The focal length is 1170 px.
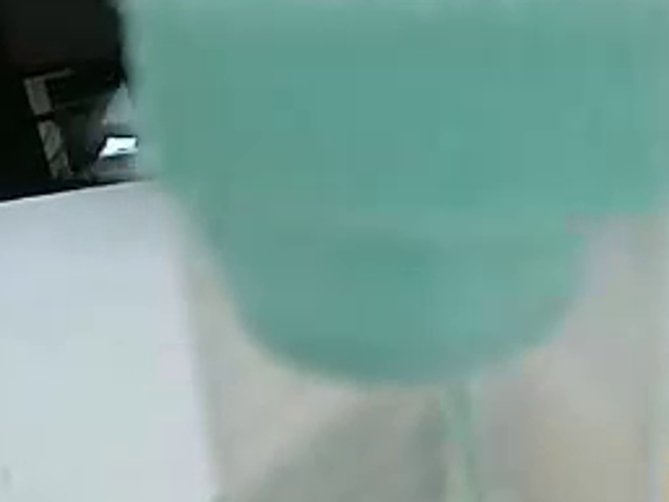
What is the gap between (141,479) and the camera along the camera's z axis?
349 mm

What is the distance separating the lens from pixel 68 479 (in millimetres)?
355

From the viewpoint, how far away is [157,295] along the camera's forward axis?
1.376 feet

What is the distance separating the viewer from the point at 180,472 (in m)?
0.349

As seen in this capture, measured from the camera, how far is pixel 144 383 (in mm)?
383

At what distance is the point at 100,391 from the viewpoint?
1.261 ft
